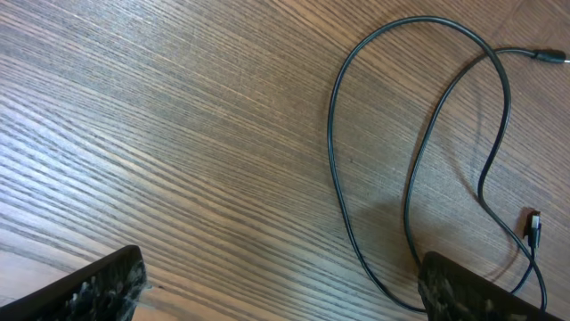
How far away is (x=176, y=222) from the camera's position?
0.698ft

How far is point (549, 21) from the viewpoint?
0.203 m

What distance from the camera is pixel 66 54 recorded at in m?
0.166

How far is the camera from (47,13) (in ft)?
0.520

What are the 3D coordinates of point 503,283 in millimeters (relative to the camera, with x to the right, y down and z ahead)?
(220, 124, 289)

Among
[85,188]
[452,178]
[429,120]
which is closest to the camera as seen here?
[85,188]

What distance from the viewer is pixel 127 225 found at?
20.8 centimetres

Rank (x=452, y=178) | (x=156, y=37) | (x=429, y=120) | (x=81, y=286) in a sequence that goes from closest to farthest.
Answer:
(x=81, y=286)
(x=156, y=37)
(x=429, y=120)
(x=452, y=178)

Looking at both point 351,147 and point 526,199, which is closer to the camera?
point 351,147

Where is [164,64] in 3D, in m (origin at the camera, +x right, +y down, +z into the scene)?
(-0.074, -0.059, 0.176)

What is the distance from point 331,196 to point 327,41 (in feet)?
0.366

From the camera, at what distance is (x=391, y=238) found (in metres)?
0.247

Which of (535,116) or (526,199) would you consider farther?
(526,199)

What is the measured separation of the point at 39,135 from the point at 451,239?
0.324 m

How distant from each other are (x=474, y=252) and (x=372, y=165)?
0.145 m

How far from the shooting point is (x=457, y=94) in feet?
0.692

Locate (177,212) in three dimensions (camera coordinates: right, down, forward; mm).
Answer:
(-79, 37, 210)

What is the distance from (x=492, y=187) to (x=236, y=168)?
216mm

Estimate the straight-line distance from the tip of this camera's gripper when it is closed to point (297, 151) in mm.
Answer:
120

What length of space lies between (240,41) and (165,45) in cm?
4.5

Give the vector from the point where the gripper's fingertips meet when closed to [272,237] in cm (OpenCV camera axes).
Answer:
(-1.0, 2.7, 13.4)

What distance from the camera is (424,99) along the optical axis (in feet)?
0.683

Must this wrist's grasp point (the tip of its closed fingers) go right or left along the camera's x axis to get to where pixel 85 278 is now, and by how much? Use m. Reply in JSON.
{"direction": "left", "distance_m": 0.047}

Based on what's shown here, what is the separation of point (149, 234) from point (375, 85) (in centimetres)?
19.5

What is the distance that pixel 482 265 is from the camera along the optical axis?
275mm

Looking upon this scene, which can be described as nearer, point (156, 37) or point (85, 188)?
point (156, 37)

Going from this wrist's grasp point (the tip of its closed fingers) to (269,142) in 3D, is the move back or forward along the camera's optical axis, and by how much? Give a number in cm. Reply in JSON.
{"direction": "forward", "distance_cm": 10.7}
